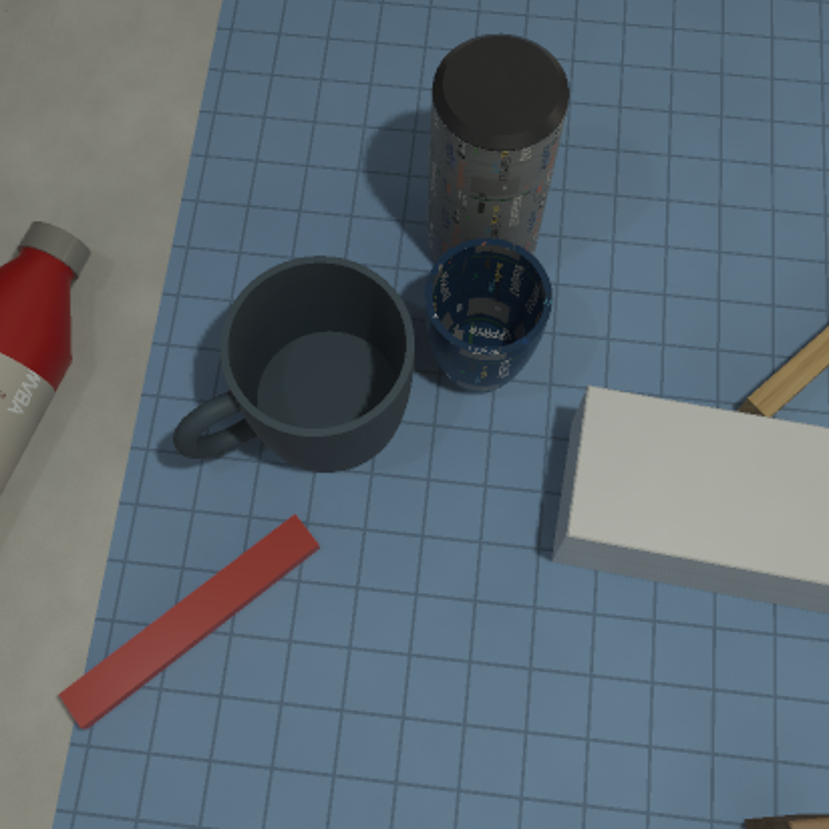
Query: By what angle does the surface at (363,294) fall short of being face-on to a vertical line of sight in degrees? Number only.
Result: 89
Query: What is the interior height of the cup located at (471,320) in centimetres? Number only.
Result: 6.8
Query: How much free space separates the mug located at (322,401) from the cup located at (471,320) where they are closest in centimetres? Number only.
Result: 0.8
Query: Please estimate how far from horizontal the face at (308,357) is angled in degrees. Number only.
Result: 0
